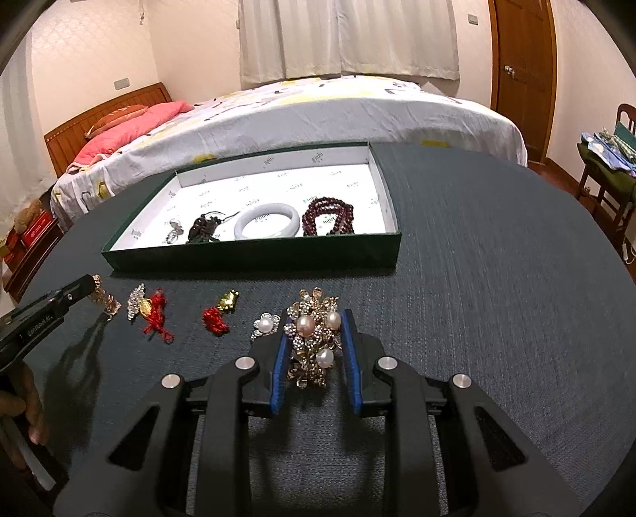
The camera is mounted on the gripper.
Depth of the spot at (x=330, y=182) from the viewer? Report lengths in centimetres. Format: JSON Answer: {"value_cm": 30.2}
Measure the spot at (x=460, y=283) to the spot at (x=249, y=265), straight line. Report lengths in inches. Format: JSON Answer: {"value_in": 6.9}
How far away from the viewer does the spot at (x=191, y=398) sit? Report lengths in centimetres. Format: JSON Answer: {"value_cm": 6.1}
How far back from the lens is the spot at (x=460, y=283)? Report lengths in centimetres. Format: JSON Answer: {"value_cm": 17.1}
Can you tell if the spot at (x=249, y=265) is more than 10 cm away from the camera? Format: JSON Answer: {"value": true}
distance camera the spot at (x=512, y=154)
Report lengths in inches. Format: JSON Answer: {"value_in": 16.8}
